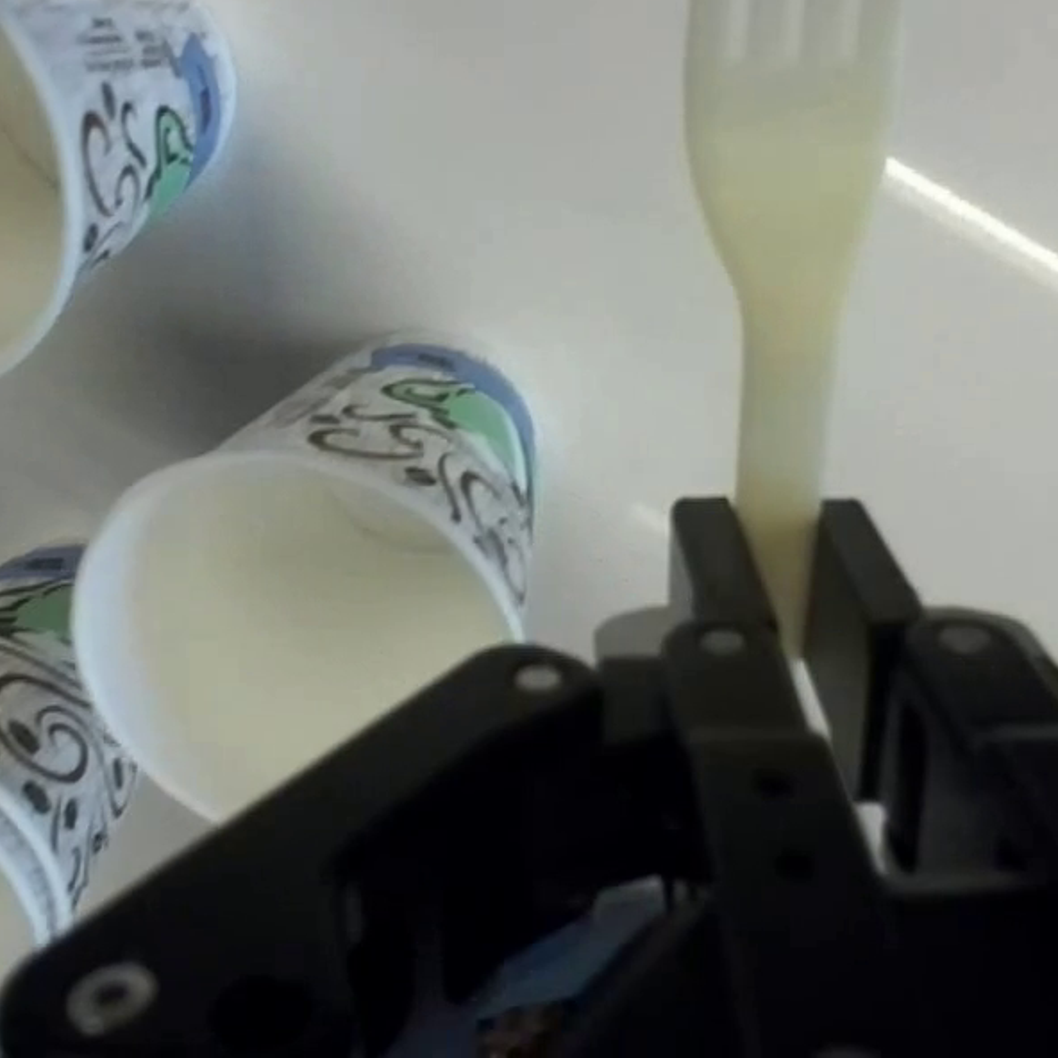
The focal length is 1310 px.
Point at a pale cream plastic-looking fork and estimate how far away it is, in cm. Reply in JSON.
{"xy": [790, 224], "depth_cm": 14.6}
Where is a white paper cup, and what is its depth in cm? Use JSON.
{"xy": [267, 551], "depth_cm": 26.6}
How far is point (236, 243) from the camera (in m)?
0.338
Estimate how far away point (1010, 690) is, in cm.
11.9
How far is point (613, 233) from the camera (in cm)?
32.3
